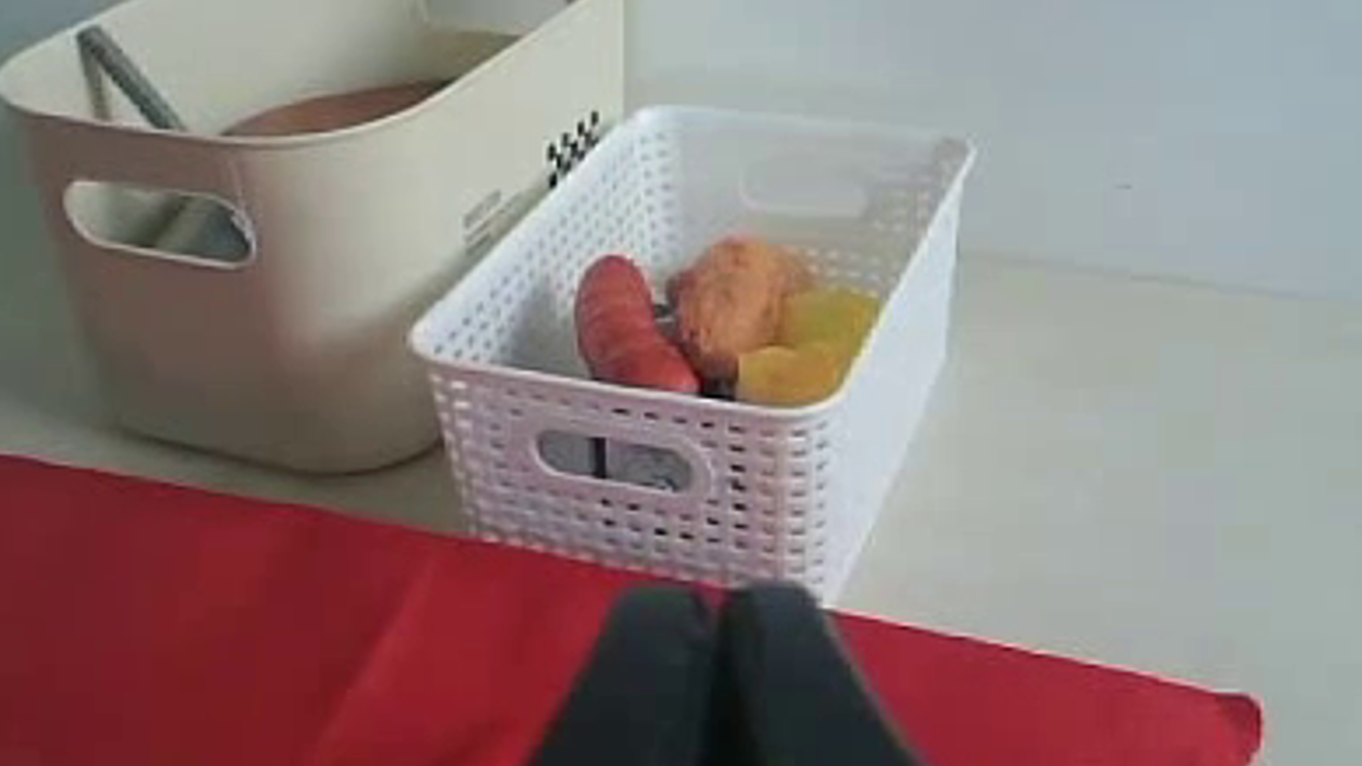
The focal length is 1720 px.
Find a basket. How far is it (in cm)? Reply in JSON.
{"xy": [712, 459], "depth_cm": 52.6}
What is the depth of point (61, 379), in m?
0.733
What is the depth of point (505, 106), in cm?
64.4
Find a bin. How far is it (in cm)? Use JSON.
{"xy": [330, 306], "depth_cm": 60.3}
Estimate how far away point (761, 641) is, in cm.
10.5
